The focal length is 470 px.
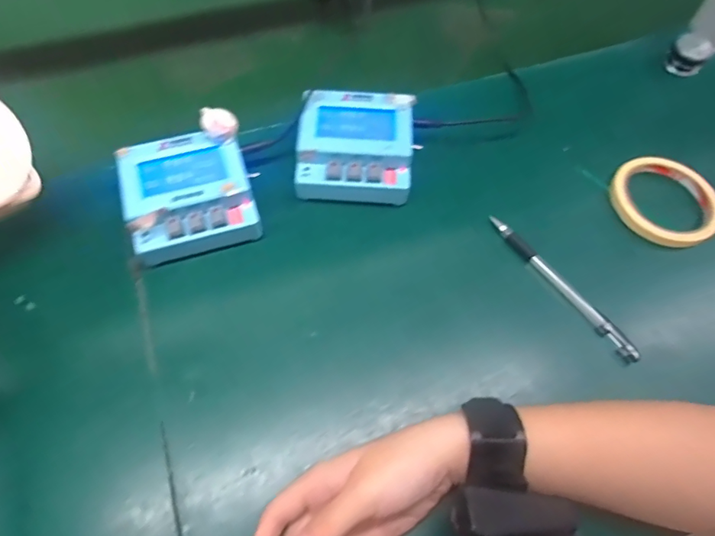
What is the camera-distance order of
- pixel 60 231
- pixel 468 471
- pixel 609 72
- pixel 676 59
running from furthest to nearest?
pixel 609 72 > pixel 676 59 > pixel 60 231 > pixel 468 471

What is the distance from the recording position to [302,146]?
41.0cm

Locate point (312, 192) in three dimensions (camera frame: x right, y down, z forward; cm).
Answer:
(-4.2, -6.9, 42.3)

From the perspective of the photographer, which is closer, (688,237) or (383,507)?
(383,507)

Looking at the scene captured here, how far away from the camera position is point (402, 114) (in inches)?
17.01

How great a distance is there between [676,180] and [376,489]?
412mm

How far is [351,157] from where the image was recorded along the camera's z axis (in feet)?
1.364

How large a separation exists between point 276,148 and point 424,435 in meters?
0.328

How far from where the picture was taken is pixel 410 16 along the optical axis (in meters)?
0.572

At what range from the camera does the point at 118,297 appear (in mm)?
472

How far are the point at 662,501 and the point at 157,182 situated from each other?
1.400ft

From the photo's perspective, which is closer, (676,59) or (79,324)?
(79,324)

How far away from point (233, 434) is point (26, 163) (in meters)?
0.399

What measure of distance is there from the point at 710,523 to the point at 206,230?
1.298 feet

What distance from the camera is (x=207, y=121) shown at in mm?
390

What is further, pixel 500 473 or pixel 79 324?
pixel 79 324

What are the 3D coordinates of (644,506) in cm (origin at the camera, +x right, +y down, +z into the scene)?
(17.9, 15.0, 30.4)

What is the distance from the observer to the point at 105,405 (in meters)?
0.451

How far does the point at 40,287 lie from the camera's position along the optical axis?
42.8 cm

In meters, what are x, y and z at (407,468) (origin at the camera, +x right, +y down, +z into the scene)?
(0.028, 0.115, 0.272)

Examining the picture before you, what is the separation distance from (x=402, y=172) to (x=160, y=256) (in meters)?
0.219

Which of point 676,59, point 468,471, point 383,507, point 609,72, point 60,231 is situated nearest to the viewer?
point 383,507

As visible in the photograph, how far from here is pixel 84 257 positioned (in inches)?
17.88
